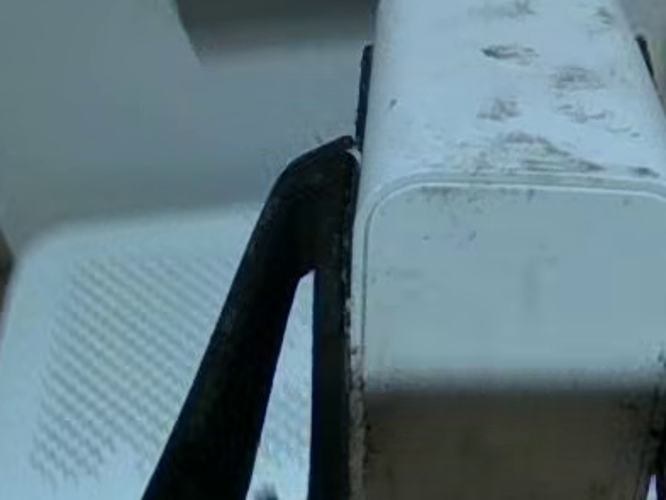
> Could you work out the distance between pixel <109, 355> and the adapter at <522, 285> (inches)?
~10.1 inches.
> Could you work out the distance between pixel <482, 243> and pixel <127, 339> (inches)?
~10.1 inches.
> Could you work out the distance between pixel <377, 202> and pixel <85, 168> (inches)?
~11.0 inches.
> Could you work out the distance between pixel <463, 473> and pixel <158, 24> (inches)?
~9.5 inches.
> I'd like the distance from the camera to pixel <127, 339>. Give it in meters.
~0.339 meters.
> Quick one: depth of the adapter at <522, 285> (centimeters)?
~9.6 centimeters.
